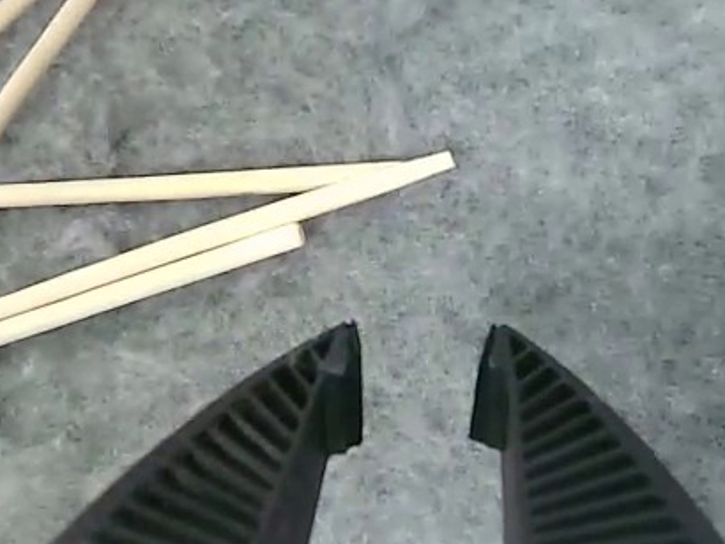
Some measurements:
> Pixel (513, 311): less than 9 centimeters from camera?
Nope.
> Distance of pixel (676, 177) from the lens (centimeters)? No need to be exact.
I'd say 16 centimeters.
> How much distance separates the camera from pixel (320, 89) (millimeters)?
It's about 185 millimeters away.
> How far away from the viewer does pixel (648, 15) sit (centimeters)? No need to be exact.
Approximately 17 centimeters.
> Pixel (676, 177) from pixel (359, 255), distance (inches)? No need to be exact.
Best guess: 3 inches.
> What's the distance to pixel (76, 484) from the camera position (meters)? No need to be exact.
Roughly 0.19 meters from the viewpoint.
